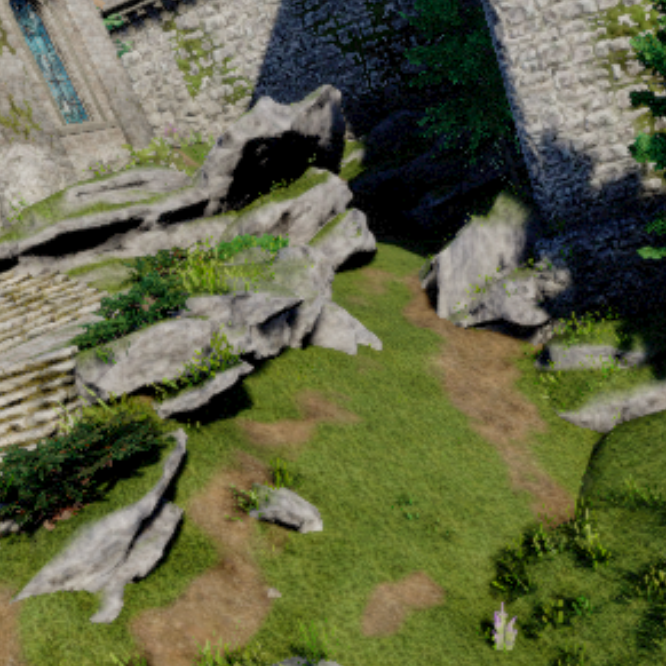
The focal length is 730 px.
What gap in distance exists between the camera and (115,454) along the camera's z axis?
11.6 metres

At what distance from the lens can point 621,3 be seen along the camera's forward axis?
1789 centimetres

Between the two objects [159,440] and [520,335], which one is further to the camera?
[520,335]

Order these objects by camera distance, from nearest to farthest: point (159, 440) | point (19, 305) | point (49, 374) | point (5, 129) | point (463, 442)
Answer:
point (159, 440)
point (49, 374)
point (463, 442)
point (19, 305)
point (5, 129)

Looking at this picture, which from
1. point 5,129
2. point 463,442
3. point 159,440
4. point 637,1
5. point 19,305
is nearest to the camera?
point 159,440

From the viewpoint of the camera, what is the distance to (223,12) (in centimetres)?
3674

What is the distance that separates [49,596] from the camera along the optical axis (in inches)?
429

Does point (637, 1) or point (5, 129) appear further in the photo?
point (5, 129)

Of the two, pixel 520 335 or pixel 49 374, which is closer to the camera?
pixel 49 374

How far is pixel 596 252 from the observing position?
1959cm

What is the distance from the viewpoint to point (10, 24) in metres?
24.0

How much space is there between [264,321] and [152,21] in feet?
87.4

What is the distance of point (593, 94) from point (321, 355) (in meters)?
9.83

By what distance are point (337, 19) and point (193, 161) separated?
9.09 metres

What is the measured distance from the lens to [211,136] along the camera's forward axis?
117ft

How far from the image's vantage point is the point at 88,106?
85.2 ft

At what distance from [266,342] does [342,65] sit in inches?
859

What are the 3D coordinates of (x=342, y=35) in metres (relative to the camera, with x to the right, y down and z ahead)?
(0.84, -13.06, 34.68)

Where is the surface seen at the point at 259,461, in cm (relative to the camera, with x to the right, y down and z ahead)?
(-123, 245, 1410)

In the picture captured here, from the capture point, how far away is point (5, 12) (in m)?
24.0

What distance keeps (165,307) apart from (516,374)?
30.6ft

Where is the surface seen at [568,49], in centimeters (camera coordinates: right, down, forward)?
(619, -726, 1878)

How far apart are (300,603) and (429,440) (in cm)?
562
